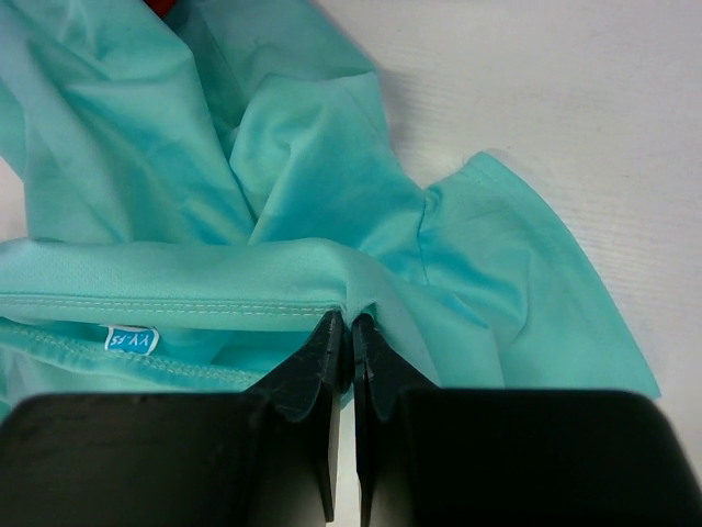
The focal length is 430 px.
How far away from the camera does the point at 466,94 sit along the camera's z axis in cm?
24.5

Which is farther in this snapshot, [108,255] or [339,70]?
[339,70]

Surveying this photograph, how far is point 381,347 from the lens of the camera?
0.354 ft

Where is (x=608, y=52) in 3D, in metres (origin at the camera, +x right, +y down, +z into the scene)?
(0.142, -0.114, 0.232)

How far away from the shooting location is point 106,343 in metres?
0.19

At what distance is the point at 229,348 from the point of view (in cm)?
20.3

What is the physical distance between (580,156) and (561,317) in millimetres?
90

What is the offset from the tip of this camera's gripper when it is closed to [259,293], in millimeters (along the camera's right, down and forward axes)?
(-33, -9, 14)

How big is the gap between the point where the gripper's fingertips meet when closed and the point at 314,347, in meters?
0.04

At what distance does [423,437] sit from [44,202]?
0.893 feet

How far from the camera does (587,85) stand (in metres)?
0.23

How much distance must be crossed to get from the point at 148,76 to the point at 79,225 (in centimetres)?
8.9

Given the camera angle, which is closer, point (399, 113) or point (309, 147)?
point (309, 147)

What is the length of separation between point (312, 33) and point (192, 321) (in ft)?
0.60

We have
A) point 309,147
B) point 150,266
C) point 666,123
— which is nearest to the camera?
point 150,266

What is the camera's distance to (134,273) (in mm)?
168

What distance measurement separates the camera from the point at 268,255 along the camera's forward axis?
0.563 ft

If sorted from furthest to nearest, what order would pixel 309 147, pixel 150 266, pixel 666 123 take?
1. pixel 666 123
2. pixel 309 147
3. pixel 150 266

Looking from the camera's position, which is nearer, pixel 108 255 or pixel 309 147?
pixel 108 255

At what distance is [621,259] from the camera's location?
9.24 inches

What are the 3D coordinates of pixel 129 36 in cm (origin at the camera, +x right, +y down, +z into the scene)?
(-11.3, -11.7, 22.2)

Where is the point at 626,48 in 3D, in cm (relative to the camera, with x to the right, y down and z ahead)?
(15.1, -11.5, 23.1)

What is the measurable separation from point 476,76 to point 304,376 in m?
0.22

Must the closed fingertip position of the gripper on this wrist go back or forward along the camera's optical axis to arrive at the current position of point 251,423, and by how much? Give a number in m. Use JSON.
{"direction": "back", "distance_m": 0.108}

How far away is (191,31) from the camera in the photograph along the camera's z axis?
0.816 ft

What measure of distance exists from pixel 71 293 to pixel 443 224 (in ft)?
0.59

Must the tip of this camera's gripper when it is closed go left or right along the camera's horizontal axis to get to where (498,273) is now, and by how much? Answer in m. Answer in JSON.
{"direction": "right", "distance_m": 0.083}
